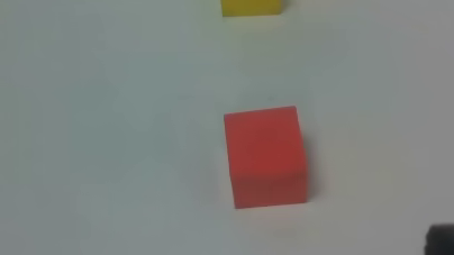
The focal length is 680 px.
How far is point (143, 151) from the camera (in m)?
0.426
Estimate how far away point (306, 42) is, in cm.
45.9
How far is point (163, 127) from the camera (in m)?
0.434
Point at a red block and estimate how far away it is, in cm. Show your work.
Position in the image: (265, 144)
Opposite edges: (261, 110), (272, 205)
Span in pixels = √((272 - 261)² + (205 - 110)²) = 96 px
Physical span ≈ 5.4 cm
Depth = focal length · physical span / span in pixels = 680 · 5.4 / 96 = 38.3 cm
